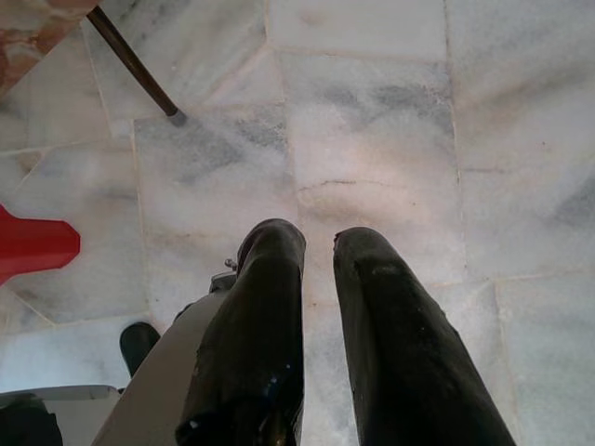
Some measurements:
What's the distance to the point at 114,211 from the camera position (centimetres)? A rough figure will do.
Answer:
65 cm
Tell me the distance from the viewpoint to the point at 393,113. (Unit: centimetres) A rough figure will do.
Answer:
64 cm
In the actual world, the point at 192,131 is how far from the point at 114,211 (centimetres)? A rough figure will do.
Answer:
19 cm
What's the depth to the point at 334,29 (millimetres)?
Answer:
640 mm
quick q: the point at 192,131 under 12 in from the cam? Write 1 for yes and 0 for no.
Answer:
0
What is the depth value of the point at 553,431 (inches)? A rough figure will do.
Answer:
25 in
